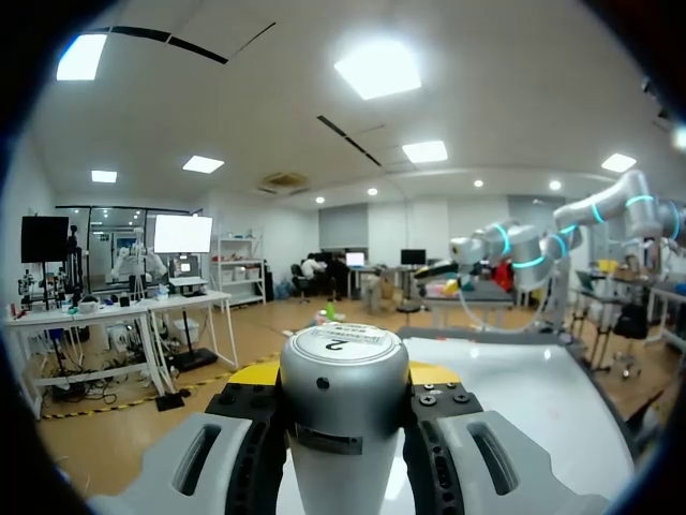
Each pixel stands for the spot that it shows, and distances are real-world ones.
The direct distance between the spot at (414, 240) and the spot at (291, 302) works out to 3.19 metres.
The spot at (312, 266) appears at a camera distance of 5.57 metres.
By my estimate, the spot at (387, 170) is 3.81 metres from the camera.
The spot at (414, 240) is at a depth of 5.09 metres.
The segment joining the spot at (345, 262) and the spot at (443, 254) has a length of 2.33 metres.
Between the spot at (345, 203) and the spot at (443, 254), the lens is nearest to the spot at (443, 254).
